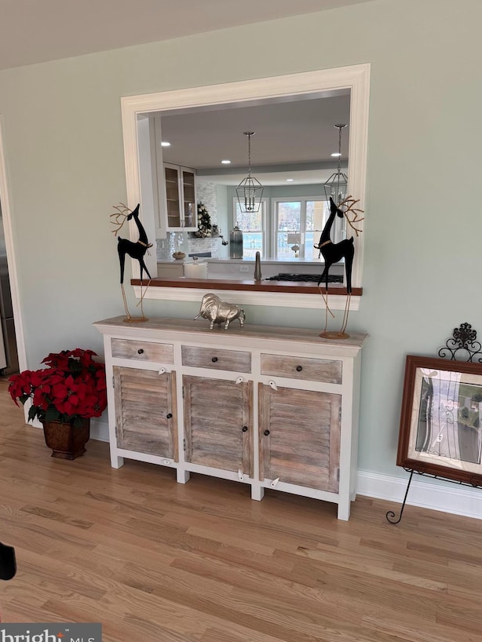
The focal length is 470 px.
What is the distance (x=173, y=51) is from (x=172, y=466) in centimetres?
244

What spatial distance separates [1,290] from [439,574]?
4.44 metres

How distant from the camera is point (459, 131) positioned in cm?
226

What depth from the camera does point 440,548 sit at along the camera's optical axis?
2255 millimetres

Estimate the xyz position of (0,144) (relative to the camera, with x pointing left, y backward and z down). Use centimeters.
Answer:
(174, -345, -128)

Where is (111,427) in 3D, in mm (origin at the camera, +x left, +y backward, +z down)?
(824, -3009, 675)

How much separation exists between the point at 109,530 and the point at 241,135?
14.1ft

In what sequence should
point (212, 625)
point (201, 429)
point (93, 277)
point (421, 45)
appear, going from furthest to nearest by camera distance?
point (93, 277), point (201, 429), point (421, 45), point (212, 625)

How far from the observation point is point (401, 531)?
2.38 metres

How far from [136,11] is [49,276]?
1.88m

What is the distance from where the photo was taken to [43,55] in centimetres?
303

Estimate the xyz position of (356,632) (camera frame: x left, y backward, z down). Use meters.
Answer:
(-0.44, -1.78, 1.18)

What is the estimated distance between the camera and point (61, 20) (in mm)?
2508

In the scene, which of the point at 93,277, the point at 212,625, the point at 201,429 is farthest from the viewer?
the point at 93,277

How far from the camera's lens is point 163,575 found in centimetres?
208

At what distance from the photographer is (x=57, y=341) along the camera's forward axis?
3.58m

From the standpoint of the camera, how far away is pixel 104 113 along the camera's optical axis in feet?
10.0

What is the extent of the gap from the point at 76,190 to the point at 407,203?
2.17m

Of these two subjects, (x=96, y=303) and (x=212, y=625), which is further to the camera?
(x=96, y=303)

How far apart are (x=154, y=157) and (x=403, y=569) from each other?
281cm

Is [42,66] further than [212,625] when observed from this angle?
Yes

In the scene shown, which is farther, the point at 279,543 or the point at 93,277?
the point at 93,277

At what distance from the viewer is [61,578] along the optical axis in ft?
6.79
